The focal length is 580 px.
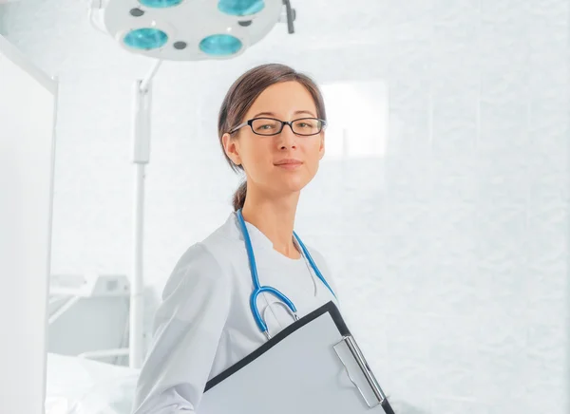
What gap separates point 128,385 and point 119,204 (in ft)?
3.64

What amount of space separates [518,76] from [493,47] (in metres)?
0.13

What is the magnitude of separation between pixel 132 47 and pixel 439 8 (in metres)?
1.18

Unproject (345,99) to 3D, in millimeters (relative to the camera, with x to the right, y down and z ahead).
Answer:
(213, -380, 2057)

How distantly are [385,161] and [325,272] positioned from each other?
104 cm

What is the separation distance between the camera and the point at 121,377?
1465 millimetres

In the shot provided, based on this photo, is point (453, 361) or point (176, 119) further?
point (176, 119)

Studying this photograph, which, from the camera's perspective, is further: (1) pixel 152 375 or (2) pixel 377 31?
(2) pixel 377 31

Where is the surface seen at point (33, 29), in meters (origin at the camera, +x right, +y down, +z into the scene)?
(-1.10, -0.78, 2.56)

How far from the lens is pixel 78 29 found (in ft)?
8.18

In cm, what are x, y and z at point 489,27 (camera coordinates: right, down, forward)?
(67, -59, 192)

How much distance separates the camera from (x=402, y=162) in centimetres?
198

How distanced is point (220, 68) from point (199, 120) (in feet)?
0.70

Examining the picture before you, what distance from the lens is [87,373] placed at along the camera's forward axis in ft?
4.87

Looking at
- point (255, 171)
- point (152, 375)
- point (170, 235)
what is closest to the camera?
point (152, 375)

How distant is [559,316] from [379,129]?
829mm

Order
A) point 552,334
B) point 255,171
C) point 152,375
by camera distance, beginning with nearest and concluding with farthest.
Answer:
point 152,375 < point 255,171 < point 552,334

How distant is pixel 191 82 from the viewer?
228 centimetres

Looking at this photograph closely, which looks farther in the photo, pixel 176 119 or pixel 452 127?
pixel 176 119

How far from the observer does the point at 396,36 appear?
79.2 inches

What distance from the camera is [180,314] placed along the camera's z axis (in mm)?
733

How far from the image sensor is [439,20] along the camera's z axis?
1.97 m

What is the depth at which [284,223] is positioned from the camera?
35.6 inches
